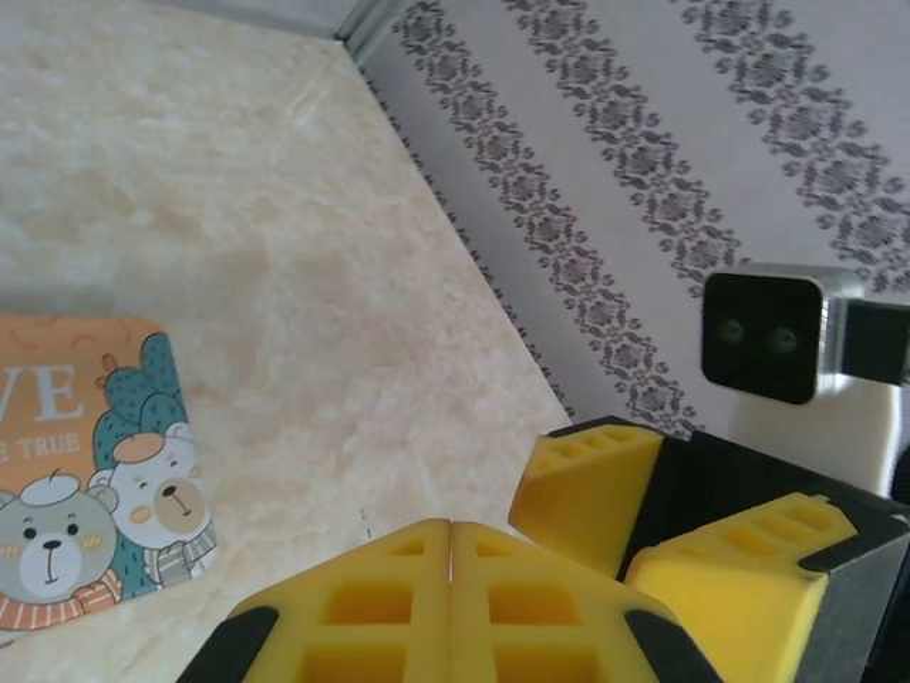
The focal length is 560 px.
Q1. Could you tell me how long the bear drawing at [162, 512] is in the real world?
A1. Approximately 6.7 centimetres

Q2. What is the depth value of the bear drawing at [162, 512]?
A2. Approximately 24.5 centimetres

